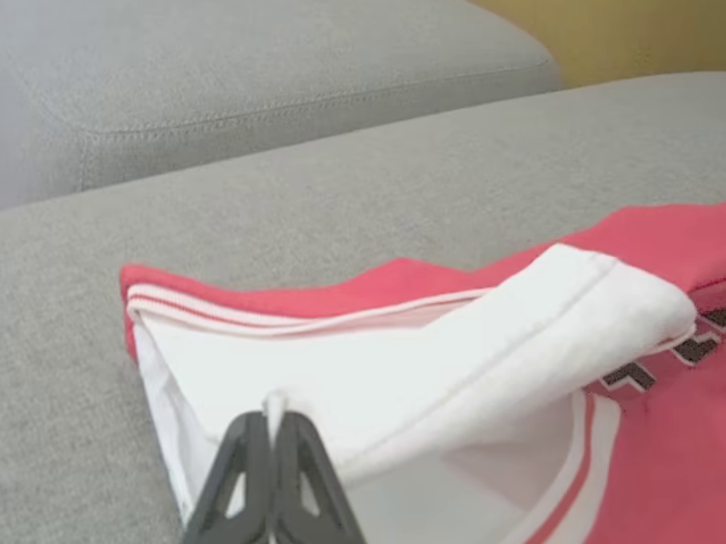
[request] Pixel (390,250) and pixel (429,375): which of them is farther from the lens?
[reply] pixel (390,250)
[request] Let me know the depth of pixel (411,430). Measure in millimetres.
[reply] ~139 mm
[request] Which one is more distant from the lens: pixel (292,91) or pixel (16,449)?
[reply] pixel (292,91)
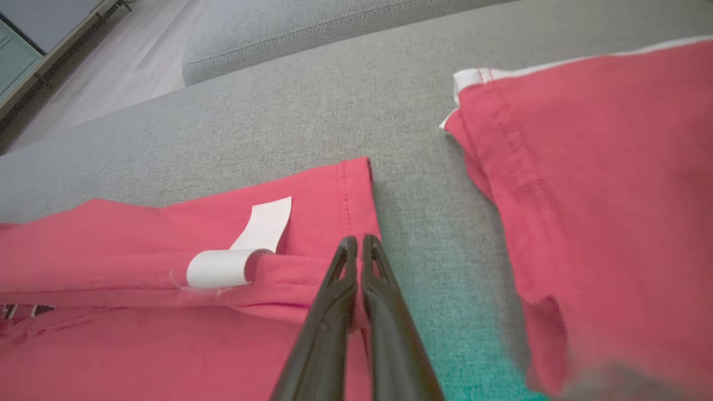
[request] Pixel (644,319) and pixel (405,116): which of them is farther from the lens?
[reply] pixel (405,116)
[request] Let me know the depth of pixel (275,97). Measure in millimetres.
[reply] ~222 mm
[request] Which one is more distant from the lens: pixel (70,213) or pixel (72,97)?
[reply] pixel (72,97)
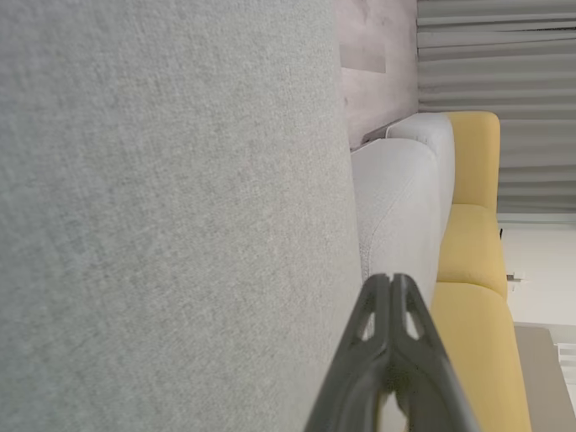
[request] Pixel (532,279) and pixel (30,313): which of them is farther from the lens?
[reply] pixel (532,279)
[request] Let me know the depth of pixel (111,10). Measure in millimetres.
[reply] ~151 mm
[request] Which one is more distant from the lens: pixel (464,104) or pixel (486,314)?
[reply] pixel (464,104)
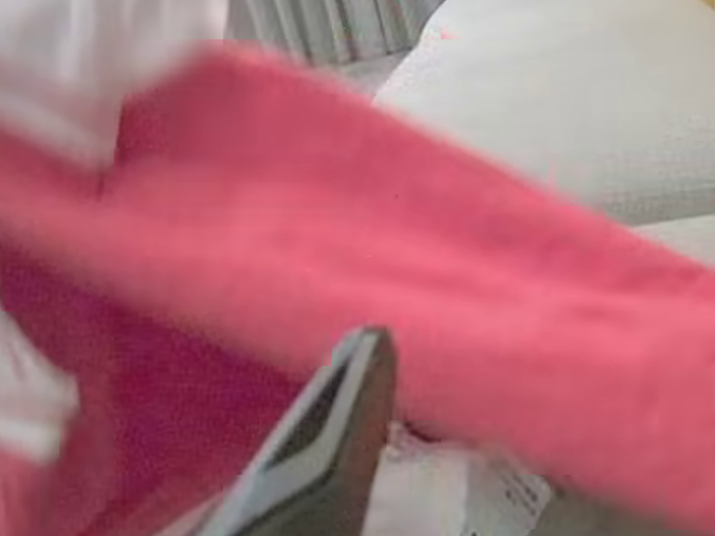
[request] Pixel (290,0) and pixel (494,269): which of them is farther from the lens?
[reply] pixel (290,0)
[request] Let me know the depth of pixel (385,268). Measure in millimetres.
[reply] ~233 mm
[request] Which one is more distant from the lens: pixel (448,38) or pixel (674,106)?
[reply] pixel (448,38)
